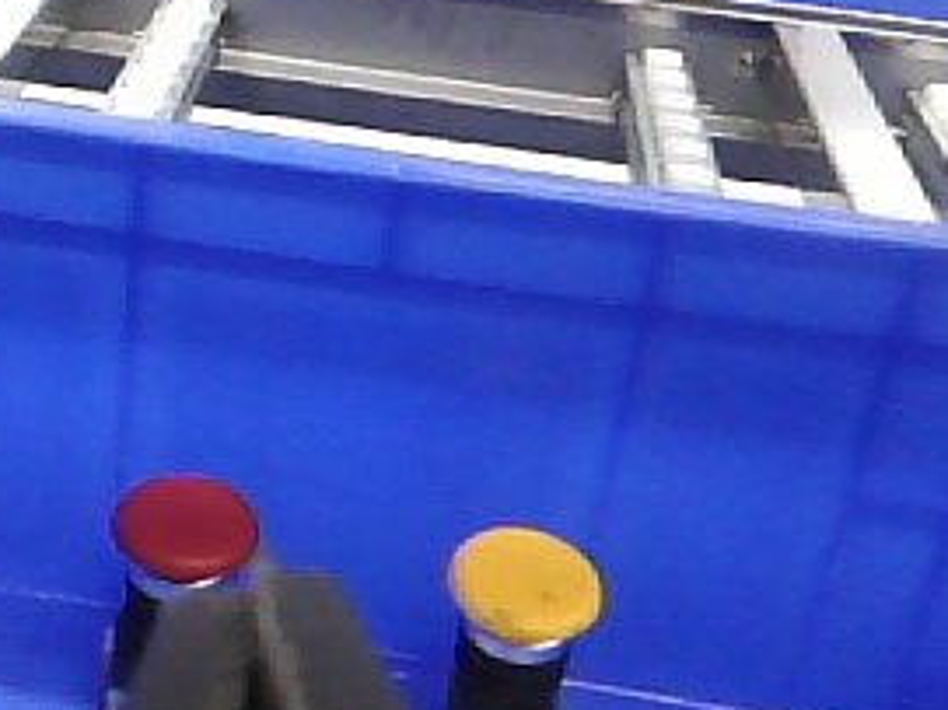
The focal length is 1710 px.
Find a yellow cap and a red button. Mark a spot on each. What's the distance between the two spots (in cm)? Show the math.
Yellow cap: at (529, 589), depth ≈ 42.0 cm
Red button: at (187, 529), depth ≈ 43.2 cm
Difference across the image ≈ 8.5 cm
Depth difference = 43.2 − 42.0 = 1.2 cm
Total distance = √(difference across the image² + depth difference²) = √(8.5² + 1.2²) = 8.6 cm
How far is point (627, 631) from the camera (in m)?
0.484
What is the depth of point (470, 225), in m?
0.440
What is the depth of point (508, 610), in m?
0.414
